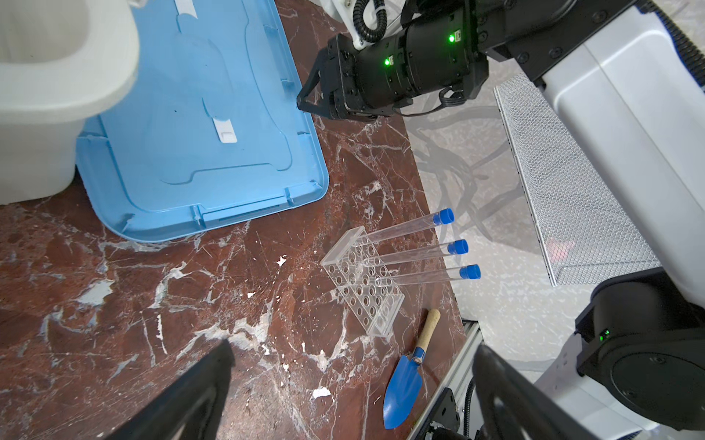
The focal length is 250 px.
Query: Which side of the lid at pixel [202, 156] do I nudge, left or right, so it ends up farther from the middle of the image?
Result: right
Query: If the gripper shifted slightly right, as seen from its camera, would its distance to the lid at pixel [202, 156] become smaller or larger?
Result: larger
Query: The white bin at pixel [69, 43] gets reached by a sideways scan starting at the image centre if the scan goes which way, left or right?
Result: left
